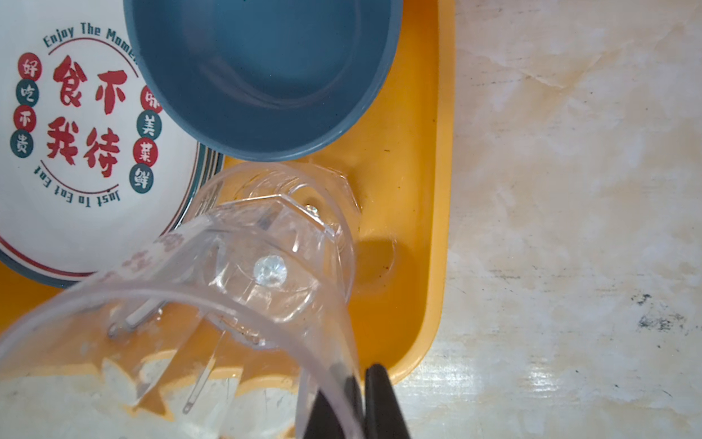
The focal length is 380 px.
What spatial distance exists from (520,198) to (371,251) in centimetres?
10.1

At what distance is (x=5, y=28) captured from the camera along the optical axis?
0.24m

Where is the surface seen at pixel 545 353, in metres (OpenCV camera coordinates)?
(0.127, 0.080, 0.256)

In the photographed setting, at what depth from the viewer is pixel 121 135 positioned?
0.802 ft

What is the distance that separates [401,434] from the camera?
0.07 metres

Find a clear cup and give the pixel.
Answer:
(157, 352)

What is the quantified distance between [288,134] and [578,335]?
219 mm

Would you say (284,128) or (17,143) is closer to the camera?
(284,128)

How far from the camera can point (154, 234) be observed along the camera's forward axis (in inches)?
9.46

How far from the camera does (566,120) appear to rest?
0.23m

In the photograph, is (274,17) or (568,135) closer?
(274,17)

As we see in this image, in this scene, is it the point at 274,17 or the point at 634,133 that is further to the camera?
the point at 634,133

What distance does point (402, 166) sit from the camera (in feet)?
0.80

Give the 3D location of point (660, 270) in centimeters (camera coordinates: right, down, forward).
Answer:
(19.0, 2.8, 23.4)

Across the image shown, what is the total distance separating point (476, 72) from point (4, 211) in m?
0.33

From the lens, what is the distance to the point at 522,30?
219 millimetres

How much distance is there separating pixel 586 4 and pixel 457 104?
92 mm

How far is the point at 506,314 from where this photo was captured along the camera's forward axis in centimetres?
25.5
